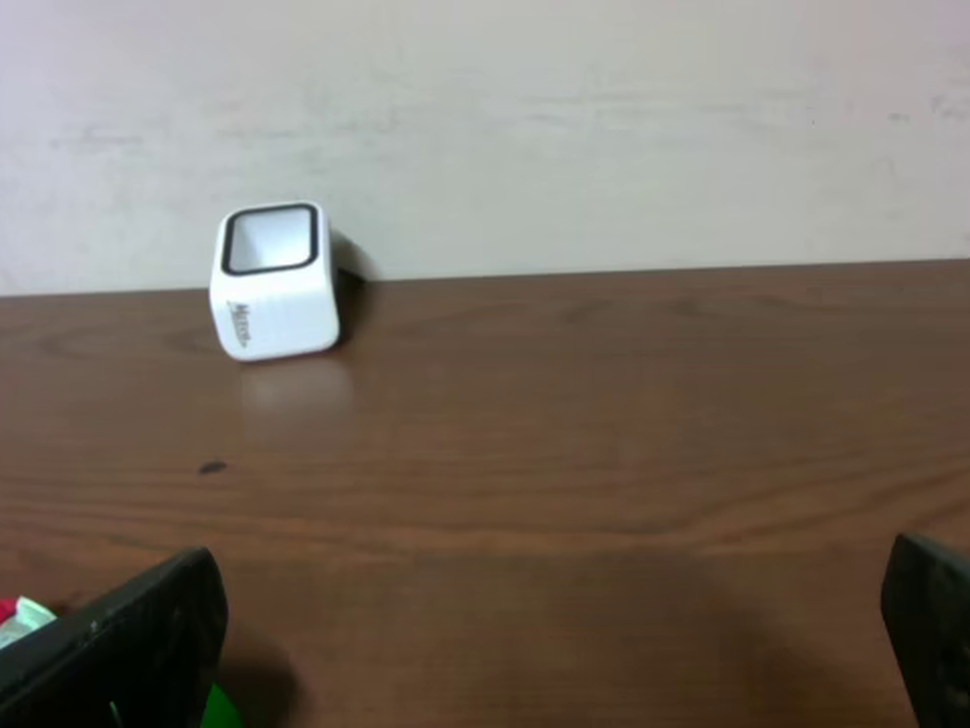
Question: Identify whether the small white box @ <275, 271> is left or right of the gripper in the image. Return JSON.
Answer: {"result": "left"}

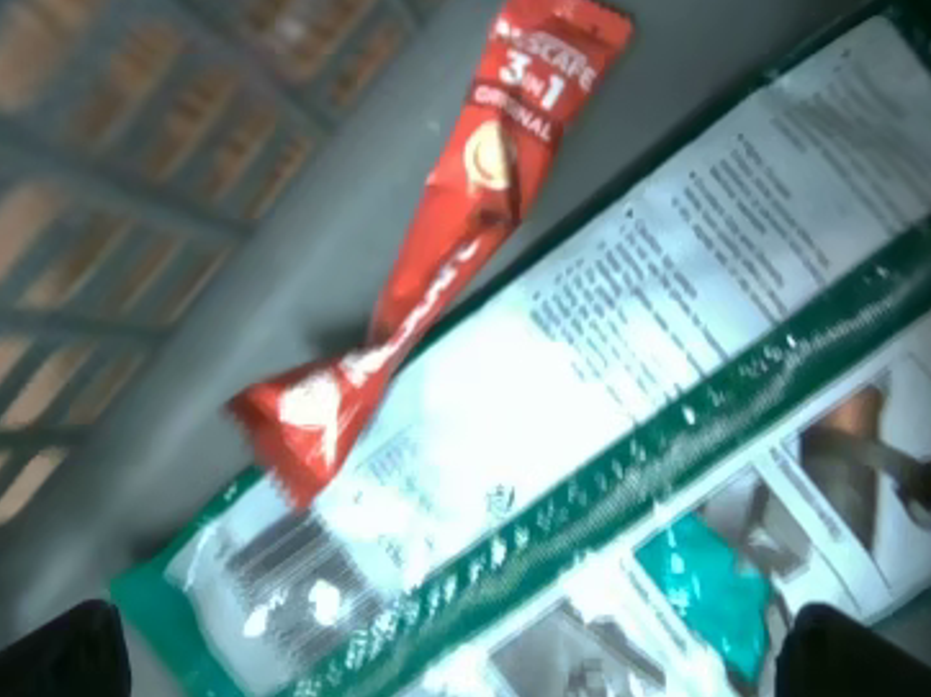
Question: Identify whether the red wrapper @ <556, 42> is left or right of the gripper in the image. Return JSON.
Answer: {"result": "right"}

